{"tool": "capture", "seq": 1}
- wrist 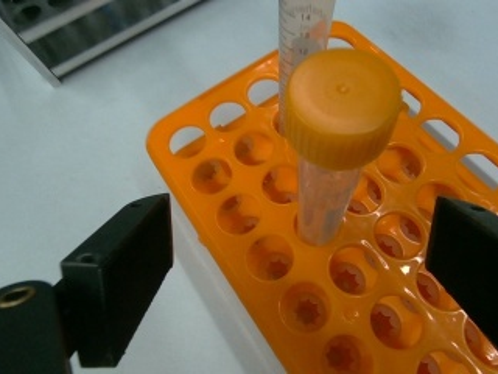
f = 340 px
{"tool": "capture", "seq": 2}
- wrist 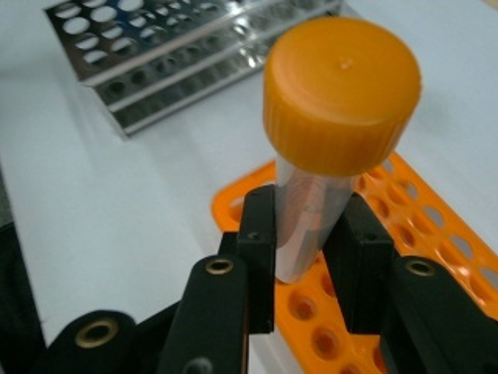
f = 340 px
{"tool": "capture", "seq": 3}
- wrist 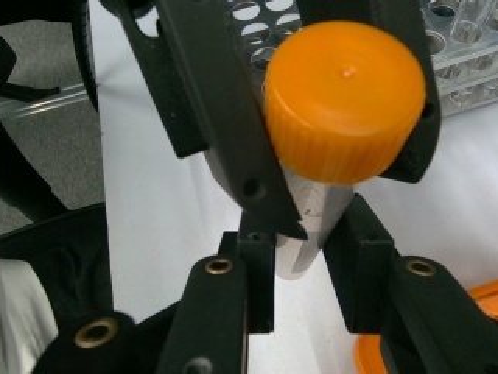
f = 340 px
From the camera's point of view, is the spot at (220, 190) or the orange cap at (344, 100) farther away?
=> The spot at (220, 190).
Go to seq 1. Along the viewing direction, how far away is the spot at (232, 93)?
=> Approximately 16.7 centimetres.
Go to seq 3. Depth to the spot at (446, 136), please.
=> Approximately 24.5 centimetres.
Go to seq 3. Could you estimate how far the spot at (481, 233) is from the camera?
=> Approximately 21.4 centimetres.
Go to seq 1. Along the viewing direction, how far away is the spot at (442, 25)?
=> Approximately 23.2 centimetres.
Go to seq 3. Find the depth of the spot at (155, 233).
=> Approximately 24.9 centimetres.
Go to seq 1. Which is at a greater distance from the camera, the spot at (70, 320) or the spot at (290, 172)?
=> The spot at (290, 172).
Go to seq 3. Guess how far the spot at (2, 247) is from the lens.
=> Approximately 47.2 centimetres.
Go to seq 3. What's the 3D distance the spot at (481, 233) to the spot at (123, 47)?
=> Approximately 34.5 centimetres.
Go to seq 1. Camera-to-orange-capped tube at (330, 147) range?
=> Approximately 5.7 centimetres.
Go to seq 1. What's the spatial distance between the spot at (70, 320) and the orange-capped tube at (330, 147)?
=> Approximately 5.6 centimetres.
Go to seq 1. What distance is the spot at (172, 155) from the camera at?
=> Approximately 15.7 centimetres.
